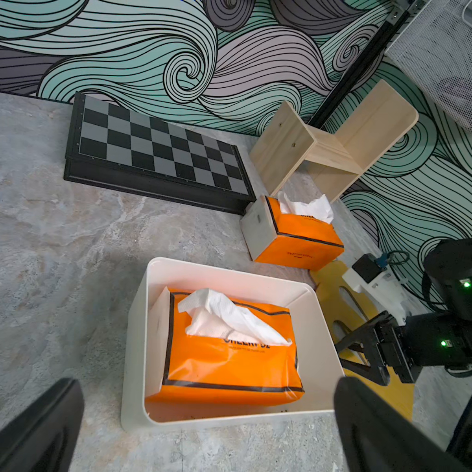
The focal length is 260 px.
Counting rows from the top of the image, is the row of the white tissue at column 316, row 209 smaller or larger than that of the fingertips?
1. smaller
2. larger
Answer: 1. smaller
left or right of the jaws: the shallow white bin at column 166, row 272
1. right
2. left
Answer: 2. left
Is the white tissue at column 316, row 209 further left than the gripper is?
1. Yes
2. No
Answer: 2. No
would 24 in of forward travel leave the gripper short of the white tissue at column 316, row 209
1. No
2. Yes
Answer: 1. No
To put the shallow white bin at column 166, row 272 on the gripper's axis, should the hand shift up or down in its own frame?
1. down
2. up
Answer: 1. down
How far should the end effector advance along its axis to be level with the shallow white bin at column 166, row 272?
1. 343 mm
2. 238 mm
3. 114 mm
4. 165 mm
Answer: 4. 165 mm
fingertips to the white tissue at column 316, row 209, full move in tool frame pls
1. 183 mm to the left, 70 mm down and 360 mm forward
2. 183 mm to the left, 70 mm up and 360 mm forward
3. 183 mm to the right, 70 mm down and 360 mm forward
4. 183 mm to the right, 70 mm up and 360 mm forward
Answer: 3. 183 mm to the right, 70 mm down and 360 mm forward
